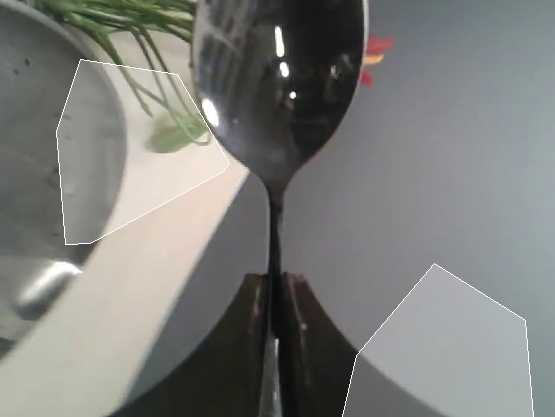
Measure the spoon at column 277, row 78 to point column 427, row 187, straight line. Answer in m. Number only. 0.716
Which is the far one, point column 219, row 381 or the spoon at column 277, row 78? spoon at column 277, row 78
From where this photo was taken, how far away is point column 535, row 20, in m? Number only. 0.768
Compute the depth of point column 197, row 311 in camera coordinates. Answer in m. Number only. 0.861
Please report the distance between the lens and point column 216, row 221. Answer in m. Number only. 0.552
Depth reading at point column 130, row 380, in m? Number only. 0.618
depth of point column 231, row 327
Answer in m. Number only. 0.087
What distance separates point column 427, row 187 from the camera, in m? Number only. 0.772
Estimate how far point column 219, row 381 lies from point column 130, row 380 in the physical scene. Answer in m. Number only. 0.633
